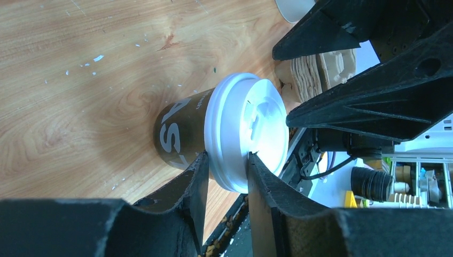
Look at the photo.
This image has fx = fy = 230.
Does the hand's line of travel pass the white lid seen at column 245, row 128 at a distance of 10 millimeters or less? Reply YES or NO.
NO
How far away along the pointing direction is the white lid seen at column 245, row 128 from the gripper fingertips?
Approximately 1.0 centimeters
